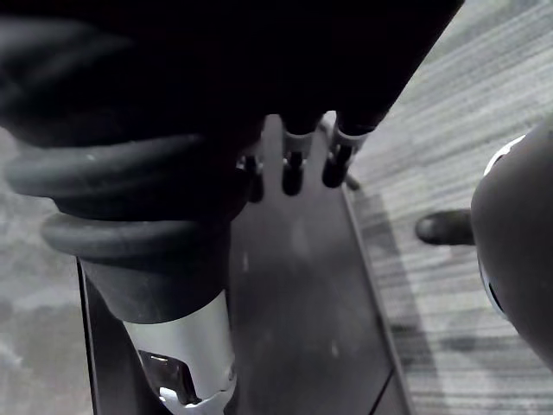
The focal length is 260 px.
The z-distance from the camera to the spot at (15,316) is 9.6 cm.
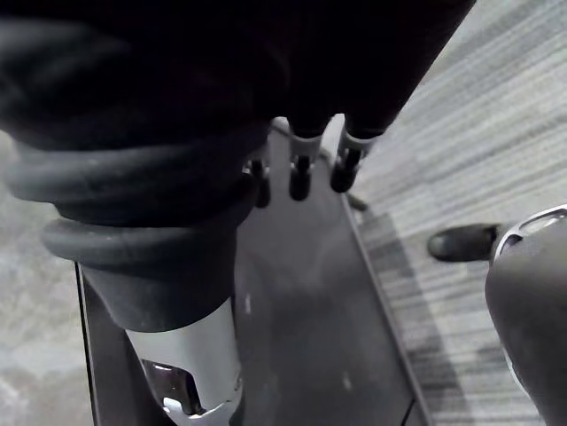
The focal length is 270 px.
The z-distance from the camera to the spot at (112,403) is 12.3 cm.
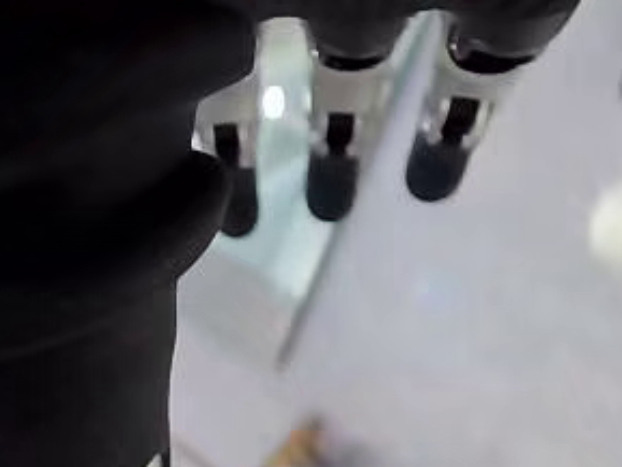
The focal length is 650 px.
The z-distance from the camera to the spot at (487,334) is 52.1 cm.
